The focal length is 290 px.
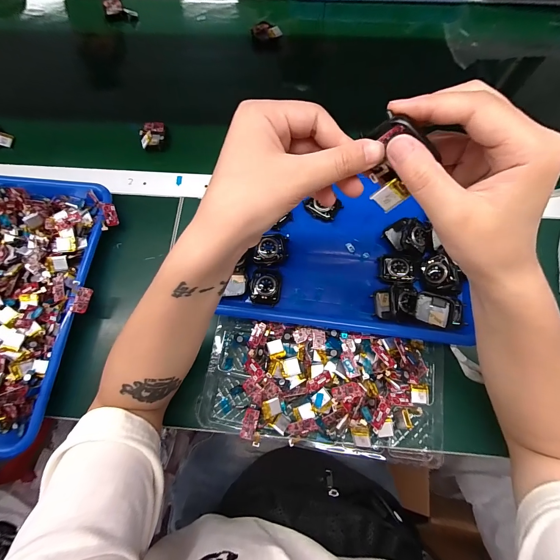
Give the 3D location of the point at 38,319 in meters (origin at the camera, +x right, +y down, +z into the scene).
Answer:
(-0.286, 0.047, 0.347)

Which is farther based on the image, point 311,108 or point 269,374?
point 269,374

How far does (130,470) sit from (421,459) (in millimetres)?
277

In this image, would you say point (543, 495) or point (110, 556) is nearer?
point (110, 556)

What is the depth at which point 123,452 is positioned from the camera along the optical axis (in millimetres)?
226

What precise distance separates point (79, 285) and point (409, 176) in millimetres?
359

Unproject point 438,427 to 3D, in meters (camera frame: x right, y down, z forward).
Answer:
(0.168, 0.157, 0.311)

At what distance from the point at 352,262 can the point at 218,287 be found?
199 mm

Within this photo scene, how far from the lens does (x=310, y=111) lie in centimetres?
17.2

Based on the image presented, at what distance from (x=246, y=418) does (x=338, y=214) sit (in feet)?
0.867

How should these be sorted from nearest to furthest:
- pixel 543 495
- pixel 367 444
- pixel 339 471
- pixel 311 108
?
pixel 311 108 < pixel 543 495 < pixel 367 444 < pixel 339 471

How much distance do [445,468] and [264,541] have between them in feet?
2.178

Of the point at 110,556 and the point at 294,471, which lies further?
the point at 294,471

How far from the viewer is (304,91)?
875 mm

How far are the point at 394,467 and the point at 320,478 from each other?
16.10 inches

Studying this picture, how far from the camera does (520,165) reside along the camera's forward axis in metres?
0.149

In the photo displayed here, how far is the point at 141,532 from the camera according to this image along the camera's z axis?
0.224 metres

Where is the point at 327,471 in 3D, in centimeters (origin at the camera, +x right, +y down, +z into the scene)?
(6.3, 25.3, 38.8)

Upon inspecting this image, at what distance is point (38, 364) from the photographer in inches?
13.45

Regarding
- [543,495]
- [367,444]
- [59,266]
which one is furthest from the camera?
[59,266]

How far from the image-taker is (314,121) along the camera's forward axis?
174mm

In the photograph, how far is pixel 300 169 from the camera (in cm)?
16.0

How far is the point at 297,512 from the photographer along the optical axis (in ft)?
1.104
